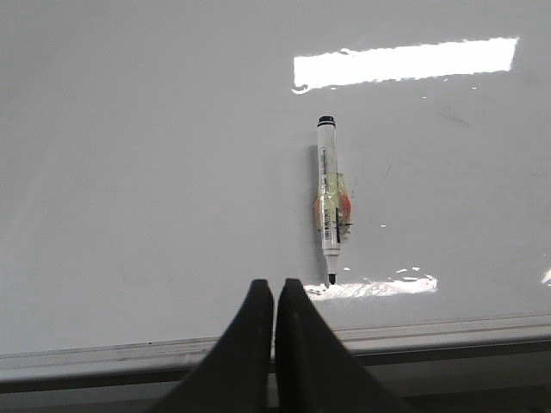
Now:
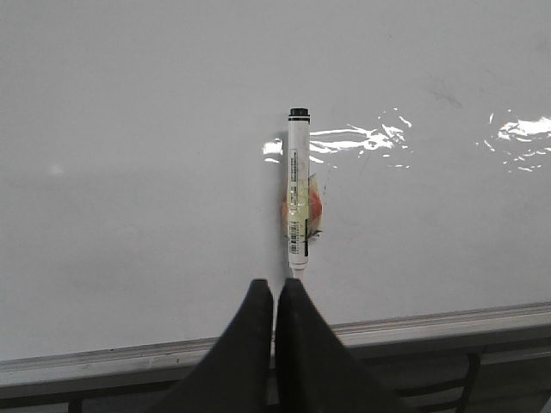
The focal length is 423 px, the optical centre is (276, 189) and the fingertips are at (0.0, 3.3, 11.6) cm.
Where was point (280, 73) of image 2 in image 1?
[309, 101]
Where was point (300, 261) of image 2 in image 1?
[332, 246]
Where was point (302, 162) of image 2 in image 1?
[331, 157]
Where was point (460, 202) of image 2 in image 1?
[482, 206]
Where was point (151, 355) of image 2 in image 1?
[187, 350]
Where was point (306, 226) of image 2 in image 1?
[337, 214]
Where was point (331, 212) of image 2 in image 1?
[360, 214]
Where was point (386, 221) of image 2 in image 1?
[414, 221]
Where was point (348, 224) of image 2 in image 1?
[377, 224]
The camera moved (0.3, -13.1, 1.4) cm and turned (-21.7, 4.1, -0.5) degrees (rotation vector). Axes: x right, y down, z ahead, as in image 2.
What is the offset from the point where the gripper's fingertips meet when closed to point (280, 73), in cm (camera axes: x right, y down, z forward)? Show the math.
In image 1: (309, 101)
Lens distortion: small
With the camera's turn undone = (309, 101) rotated by (21.7, -4.1, 0.5) degrees = (283, -90)
Parallax in y = -90 - 73 = -163 px
Pixels from centre = -90 - 189 = -279 px
Depth = (focal length * move down - pixels from centre * move ahead) / parallax = (423 * (-13.1) - (-279) * 1.4) / (-163) = (-5541.3 - (-390.6)) / (-163) = -5150.7 / (-163) = 31.6 cm
Right of the camera = (x - centre x) * depth / focal length = (280 - 276) * 31.6 / 423 = 0.3 cm
Down from the camera = (y - centre y) * depth / focal length = (73 - 189) * 31.6 / 423 = -8.7 cm
From the fingertips = (right, down, depth) - fingertips = (0.3, -8.7, 31.6) - (0.0, 3.3, 11.6) = (0.3, -12.0, 20.0) cm
Between the fingers? no
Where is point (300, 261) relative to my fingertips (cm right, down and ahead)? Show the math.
In image 1: (332, 246)
Lens distortion: small
With the camera's turn undone = (332, 246) rotated by (21.7, -4.1, 0.5) degrees = (302, 84)
Parallax in y = 84 - 261 = -177 px
Pixels from centre = 84 - 189 = -105 px
Depth = (focal length * move down - pixels from centre * move ahead) / parallax = (423 * (-13.1) - (-105) * 1.4) / (-177) = (-5541.3 - (-147)) / (-177) = -5394.3 / (-177) = 30.5 cm
Right of the camera = (x - centre x) * depth / focal length = (300 - 276) * 30.5 / 423 = 1.7 cm
Down from the camera = (y - centre y) * depth / focal length = (261 - 189) * 30.5 / 423 = 5.2 cm
From the fingertips = (right, down, depth) - fingertips = (1.7, 5.2, 30.5) - (0.0, 3.3, 11.6) = (1.7, 1.9, 18.9) cm
Between the fingers? no
